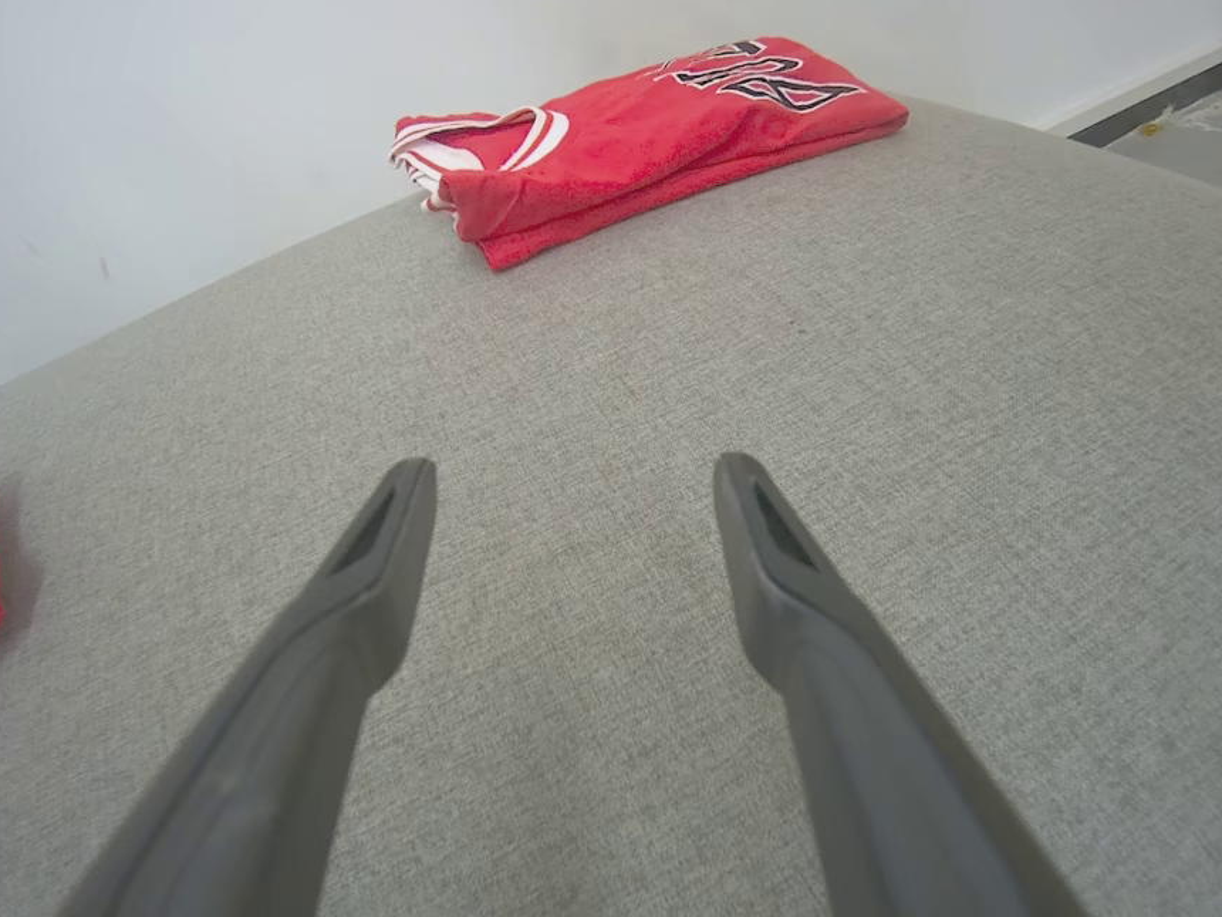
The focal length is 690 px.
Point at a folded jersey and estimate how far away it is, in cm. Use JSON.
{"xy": [641, 128], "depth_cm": 30.0}
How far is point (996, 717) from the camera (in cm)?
13.2
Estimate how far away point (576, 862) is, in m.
0.135
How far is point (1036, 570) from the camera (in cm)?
15.0
